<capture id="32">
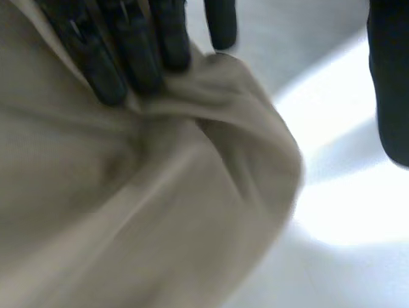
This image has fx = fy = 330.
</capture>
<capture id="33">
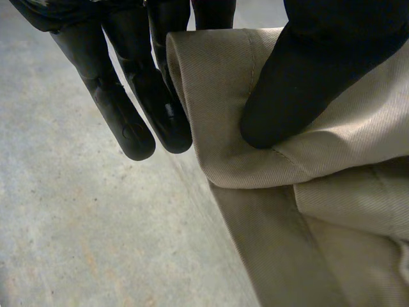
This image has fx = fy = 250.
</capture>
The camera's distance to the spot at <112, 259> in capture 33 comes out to 69.8 centimeters.
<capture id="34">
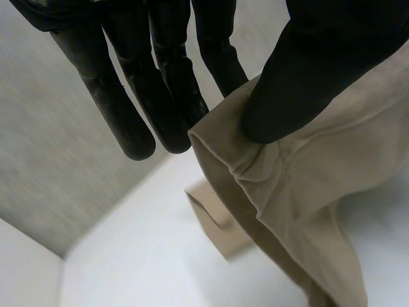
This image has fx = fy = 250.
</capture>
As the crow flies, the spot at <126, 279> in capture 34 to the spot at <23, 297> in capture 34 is 25.2 centimeters.
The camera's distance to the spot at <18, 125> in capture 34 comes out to 66.1 centimeters.
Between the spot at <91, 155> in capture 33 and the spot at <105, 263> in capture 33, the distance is 33.2 centimeters.
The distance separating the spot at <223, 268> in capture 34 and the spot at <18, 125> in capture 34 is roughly 64.2 centimeters.
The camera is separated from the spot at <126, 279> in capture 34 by 51.4 centimeters.
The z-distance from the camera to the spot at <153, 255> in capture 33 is 71.8 centimeters.
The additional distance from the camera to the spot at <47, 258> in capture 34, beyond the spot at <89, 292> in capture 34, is 16.7 centimeters.
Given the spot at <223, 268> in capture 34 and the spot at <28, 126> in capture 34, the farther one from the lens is the spot at <28, 126> in capture 34.
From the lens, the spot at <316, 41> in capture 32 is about 95.8 centimeters away.
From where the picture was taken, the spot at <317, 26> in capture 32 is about 96.2 centimeters away.
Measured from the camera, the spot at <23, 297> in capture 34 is 55.4 centimeters away.
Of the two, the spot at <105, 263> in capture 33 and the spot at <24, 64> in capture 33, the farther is the spot at <24, 64> in capture 33.
